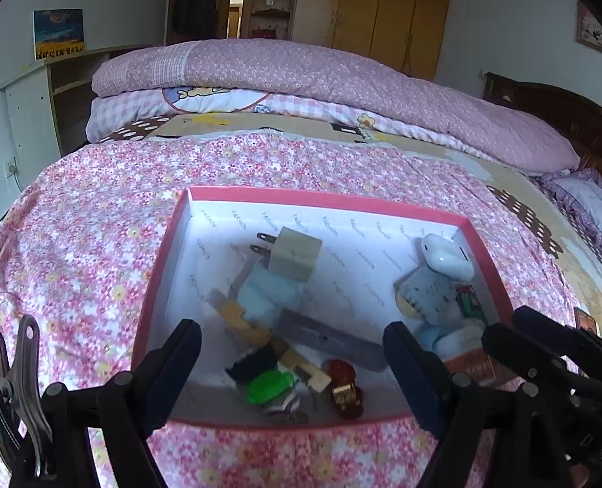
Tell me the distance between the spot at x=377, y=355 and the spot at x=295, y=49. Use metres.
0.749 metres
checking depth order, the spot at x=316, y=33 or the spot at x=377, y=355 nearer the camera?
The spot at x=377, y=355
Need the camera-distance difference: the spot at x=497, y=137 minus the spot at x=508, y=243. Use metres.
0.401 metres
